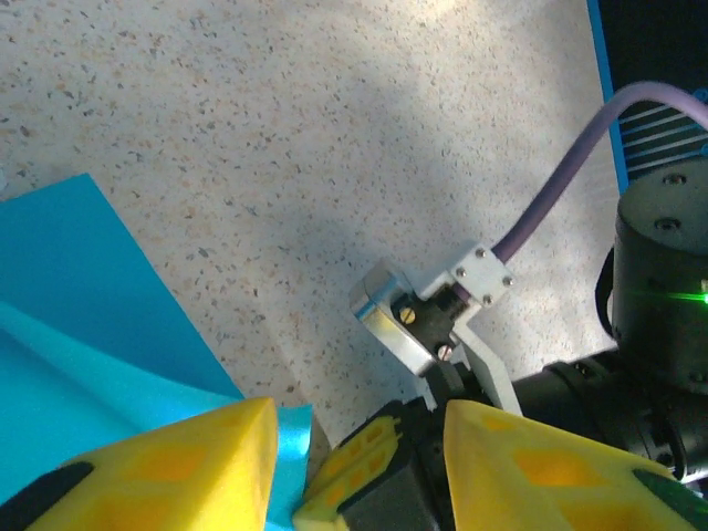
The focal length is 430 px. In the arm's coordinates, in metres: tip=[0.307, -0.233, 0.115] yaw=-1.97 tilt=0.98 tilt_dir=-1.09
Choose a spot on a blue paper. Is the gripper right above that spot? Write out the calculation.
Blue paper: at (106, 362)
Where the gripper would land: (189, 395)
Offset right in the image ≈ -0.029 m
Offset up in the image ≈ 0.013 m
Image right, in the arm's axes = (cos(yaw), sin(yaw)) = (cos(-1.97), sin(-1.97)) = (-0.389, -0.921)
Image up, in the arm's axes = (-sin(yaw), cos(yaw)) = (0.921, -0.389)
Move = offset right · image right + offset up · image up = -0.029 · (-0.389, -0.921) + 0.013 · (0.921, -0.389) = (0.023, 0.022) m
Goal = tip + move = (0.307, -0.233) + (0.023, 0.022) = (0.330, -0.211) m
Length of the move = √(0.023² + 0.022²) = 0.032 m
Lined up (within 0.02 m)? 0.032 ≥ 0.02, so no
